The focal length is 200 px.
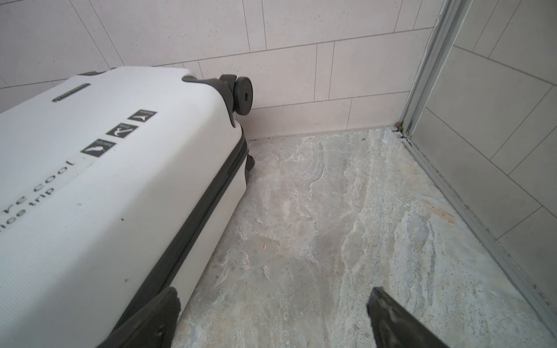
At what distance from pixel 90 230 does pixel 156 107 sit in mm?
146

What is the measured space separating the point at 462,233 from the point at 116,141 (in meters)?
0.497

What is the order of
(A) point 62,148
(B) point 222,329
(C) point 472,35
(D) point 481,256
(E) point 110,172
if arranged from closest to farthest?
(E) point 110,172 → (A) point 62,148 → (B) point 222,329 → (D) point 481,256 → (C) point 472,35

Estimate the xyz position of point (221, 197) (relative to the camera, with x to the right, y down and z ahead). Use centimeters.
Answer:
(-7.3, 1.6, 30.6)

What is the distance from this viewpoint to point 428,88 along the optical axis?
1.514ft

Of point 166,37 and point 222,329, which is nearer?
point 222,329

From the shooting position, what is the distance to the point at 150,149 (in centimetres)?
19.9

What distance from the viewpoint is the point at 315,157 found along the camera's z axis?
0.479 meters

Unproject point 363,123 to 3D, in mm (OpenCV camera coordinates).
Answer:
(272, -170, 557)

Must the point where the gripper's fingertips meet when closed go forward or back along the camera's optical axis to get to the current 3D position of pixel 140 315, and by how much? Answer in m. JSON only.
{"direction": "back", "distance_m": 0.022}

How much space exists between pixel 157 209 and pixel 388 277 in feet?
1.050

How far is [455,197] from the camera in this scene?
0.412 m

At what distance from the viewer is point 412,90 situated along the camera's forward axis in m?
0.488

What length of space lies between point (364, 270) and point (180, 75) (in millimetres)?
389

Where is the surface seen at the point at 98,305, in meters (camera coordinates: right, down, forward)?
(-0.140, 0.091, 0.161)

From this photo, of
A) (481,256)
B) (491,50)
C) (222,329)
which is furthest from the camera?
(491,50)

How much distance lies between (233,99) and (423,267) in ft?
1.214

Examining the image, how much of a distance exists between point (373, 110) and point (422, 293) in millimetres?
429

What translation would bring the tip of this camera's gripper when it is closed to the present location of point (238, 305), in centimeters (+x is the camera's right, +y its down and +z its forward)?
(-4.1, 11.0, 19.1)

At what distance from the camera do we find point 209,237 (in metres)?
0.299

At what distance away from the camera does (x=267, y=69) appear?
46.5cm

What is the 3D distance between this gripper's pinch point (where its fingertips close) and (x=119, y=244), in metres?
0.148

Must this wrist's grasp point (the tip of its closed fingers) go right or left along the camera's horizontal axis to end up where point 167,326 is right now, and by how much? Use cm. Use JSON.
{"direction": "left", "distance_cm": 4.1}

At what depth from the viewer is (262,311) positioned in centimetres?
27.6

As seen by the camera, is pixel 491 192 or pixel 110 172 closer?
pixel 110 172

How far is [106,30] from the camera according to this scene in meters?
0.411
